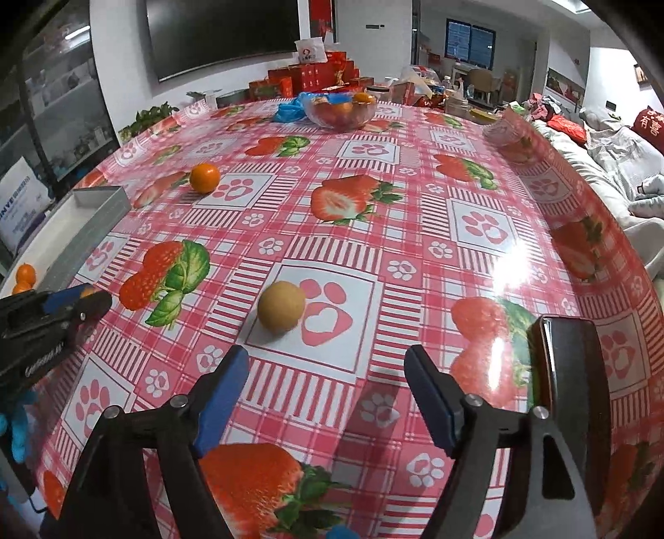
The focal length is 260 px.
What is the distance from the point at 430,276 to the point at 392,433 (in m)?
0.105

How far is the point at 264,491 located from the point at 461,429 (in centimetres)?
9.1

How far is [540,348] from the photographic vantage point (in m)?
0.120

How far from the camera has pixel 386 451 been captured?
0.328ft

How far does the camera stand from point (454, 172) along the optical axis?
261 mm

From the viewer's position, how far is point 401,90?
751 millimetres

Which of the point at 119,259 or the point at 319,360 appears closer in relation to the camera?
the point at 319,360

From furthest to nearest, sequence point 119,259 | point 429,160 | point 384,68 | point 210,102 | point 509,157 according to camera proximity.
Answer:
point 384,68 > point 210,102 > point 509,157 > point 429,160 > point 119,259

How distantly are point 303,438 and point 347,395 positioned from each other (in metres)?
0.031

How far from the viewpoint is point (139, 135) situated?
382 millimetres

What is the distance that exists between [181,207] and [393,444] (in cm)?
28.0

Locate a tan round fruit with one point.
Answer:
(281, 307)

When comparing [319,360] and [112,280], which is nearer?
[319,360]

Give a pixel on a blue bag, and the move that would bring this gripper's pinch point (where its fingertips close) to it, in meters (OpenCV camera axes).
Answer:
(291,110), offset (-0.064, -0.351, 0.255)

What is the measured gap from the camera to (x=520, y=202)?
228 mm

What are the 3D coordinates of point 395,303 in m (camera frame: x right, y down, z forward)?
(0.043, 0.012, 0.152)

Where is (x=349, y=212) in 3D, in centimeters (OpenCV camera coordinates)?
(2.0, -6.0, 20.8)

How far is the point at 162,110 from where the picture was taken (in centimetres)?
120.4

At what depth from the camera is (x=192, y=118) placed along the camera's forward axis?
50.0 centimetres
